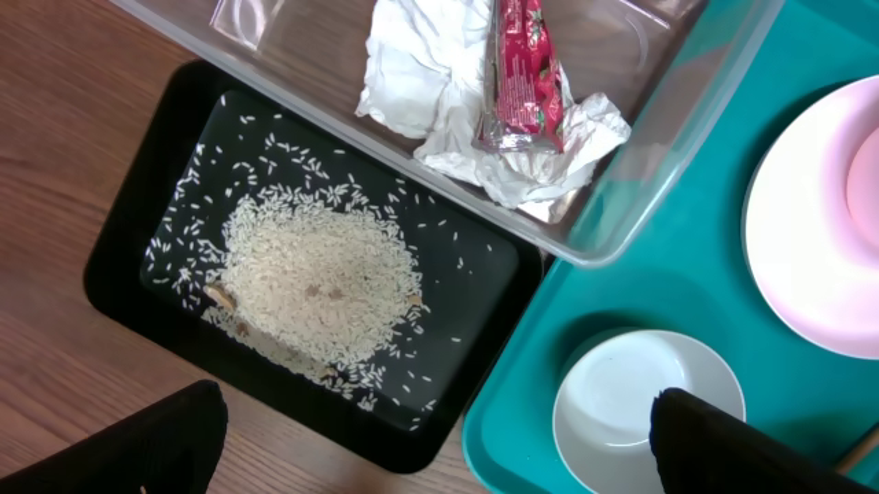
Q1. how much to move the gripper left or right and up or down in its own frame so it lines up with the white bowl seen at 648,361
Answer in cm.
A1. 15.1 to the right, 14.3 down

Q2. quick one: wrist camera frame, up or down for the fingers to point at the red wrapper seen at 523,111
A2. up

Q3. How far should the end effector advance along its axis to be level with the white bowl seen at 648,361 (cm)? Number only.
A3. 18.3

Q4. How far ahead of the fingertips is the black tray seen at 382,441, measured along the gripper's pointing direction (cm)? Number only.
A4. 16.4

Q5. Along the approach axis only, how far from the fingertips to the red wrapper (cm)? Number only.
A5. 19.5

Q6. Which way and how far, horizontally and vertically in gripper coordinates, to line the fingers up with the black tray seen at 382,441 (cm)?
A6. 4.4 to the left, 20.3 down

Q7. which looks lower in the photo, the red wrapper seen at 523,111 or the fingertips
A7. the fingertips

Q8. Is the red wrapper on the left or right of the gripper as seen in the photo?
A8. right

